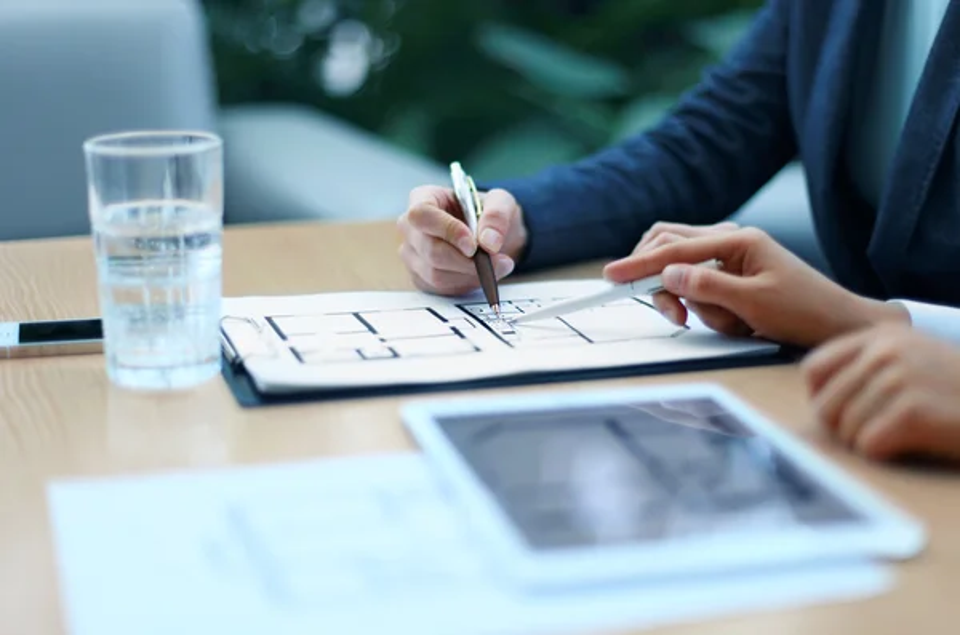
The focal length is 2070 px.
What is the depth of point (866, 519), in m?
0.866
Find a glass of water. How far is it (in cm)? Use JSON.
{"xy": [157, 253], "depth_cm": 103.6}
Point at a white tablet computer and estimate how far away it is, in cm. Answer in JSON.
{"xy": [648, 485], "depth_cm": 89.2}
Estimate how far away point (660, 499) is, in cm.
87.8
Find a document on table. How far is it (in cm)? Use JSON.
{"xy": [453, 338], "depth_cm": 110.4}
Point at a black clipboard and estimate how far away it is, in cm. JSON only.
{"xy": [482, 384], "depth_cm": 103.2}
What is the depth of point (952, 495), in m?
0.907
